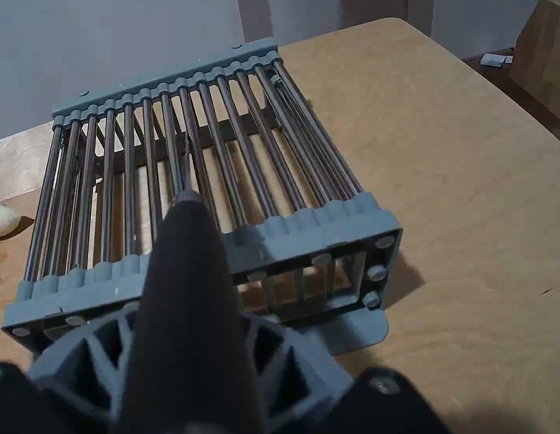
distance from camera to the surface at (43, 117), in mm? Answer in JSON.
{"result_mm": 1518}
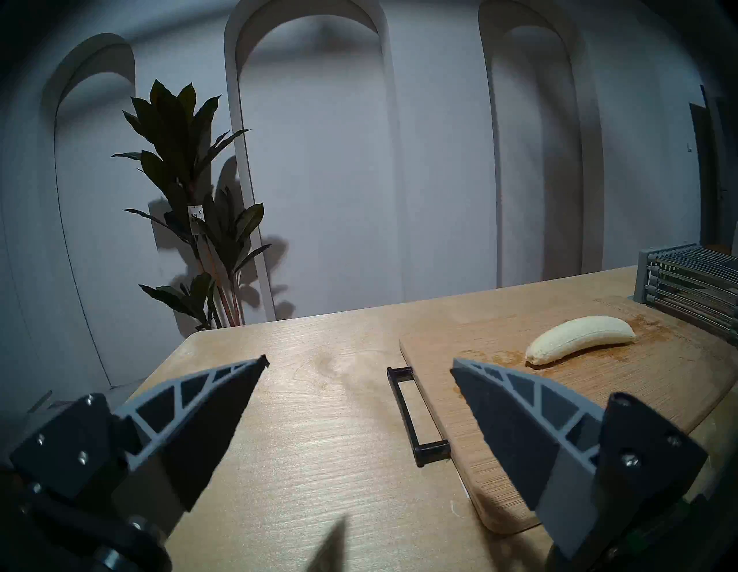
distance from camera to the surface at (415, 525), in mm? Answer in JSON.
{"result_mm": 154}
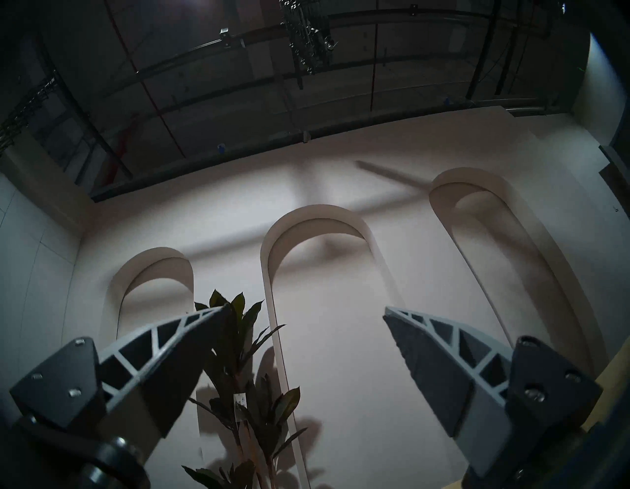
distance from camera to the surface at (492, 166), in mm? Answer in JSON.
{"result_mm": 1870}
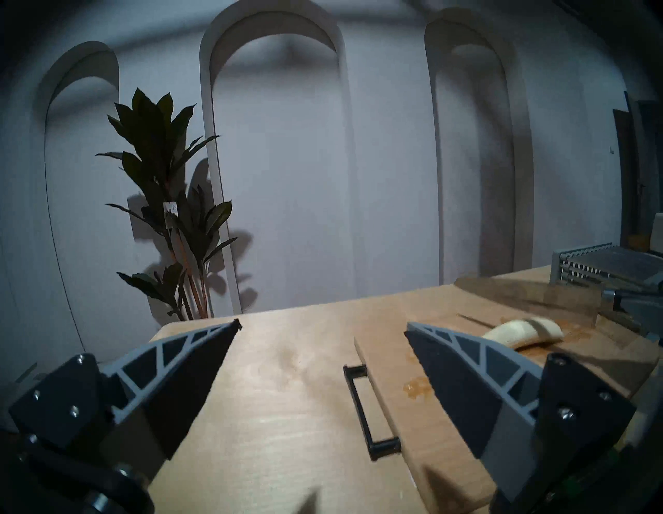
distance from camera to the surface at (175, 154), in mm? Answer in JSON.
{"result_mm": 1214}
